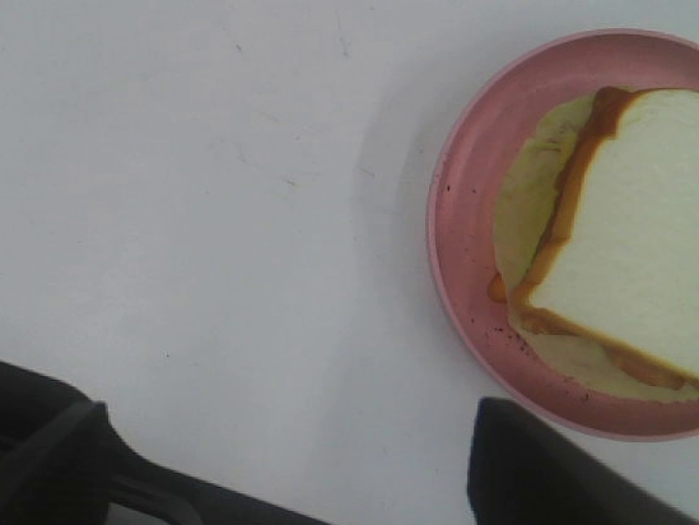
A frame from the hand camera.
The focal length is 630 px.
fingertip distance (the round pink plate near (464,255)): 0.244m.
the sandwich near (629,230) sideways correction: 0.161m to the right.
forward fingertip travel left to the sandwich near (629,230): 0.183m.
